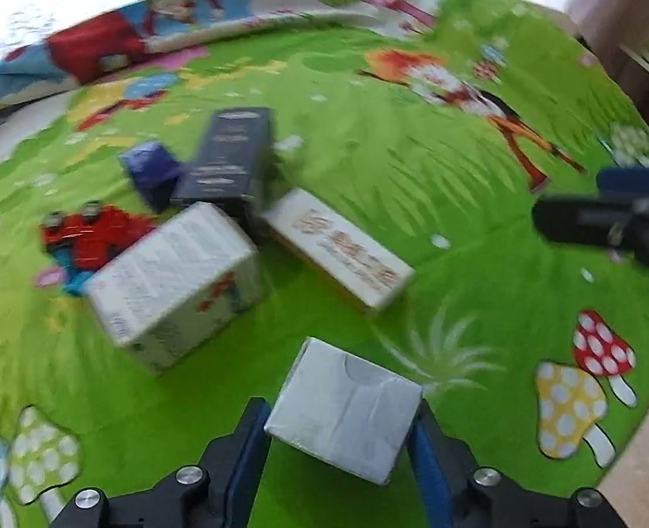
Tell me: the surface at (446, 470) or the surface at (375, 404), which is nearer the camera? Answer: The surface at (446, 470).
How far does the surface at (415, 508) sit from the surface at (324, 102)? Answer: 29.6 cm.
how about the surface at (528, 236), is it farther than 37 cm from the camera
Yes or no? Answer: No.
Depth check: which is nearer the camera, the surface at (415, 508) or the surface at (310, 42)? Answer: The surface at (415, 508).
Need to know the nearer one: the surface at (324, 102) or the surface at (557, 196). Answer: The surface at (557, 196).
